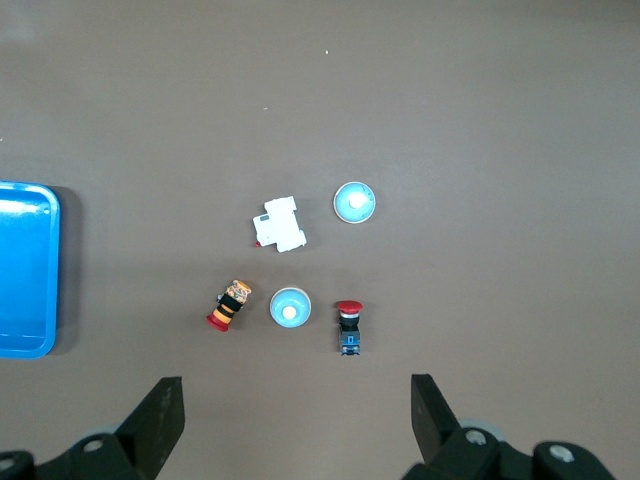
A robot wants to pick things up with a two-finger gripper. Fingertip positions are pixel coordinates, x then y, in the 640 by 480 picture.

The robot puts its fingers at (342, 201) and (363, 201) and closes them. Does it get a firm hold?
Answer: No

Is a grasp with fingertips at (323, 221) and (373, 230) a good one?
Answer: No

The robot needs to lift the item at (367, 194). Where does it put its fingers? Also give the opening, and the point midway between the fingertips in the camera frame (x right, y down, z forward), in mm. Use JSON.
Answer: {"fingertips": [[345, 177], [361, 228]], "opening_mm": 81, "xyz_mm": [48, -59, 596]}

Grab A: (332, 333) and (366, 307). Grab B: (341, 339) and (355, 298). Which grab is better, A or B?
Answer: A

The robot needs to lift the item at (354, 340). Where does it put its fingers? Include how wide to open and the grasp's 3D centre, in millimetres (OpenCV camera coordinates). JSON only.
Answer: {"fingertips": [[333, 325], [363, 325]], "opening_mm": 48, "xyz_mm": [41, 132, 610]}

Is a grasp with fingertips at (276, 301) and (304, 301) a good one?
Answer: No

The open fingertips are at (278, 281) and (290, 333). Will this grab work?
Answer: Yes

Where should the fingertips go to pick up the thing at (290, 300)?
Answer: [[264, 300], [315, 311]]

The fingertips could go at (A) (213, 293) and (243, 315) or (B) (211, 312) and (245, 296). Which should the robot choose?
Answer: A

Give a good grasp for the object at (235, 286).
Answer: [[215, 292], [246, 311]]

